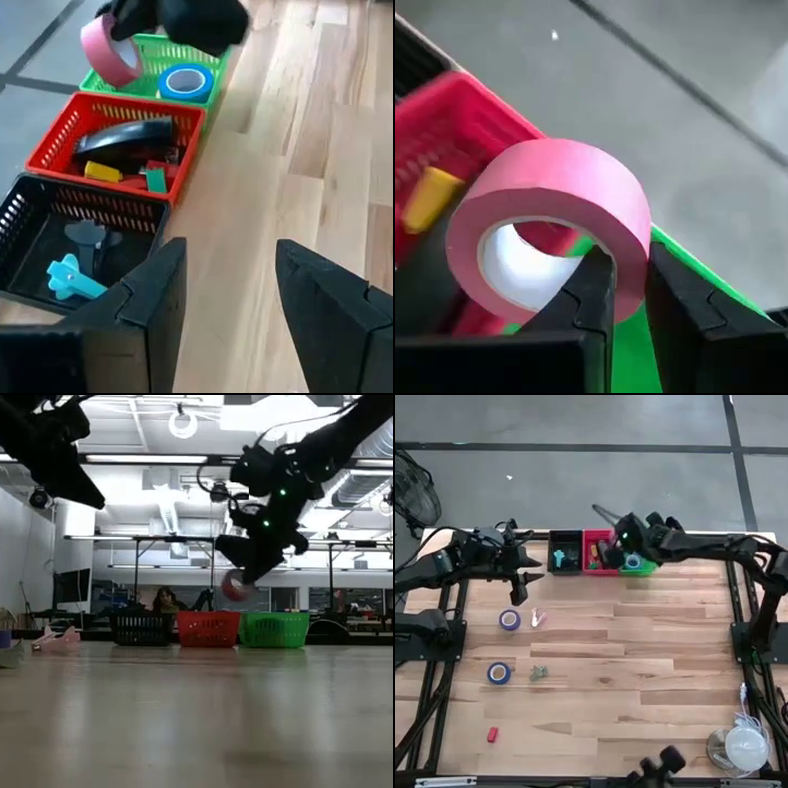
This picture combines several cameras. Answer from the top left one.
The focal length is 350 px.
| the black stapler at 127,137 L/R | left |
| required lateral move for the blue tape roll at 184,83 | left |
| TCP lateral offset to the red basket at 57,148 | 0.162 metres left |
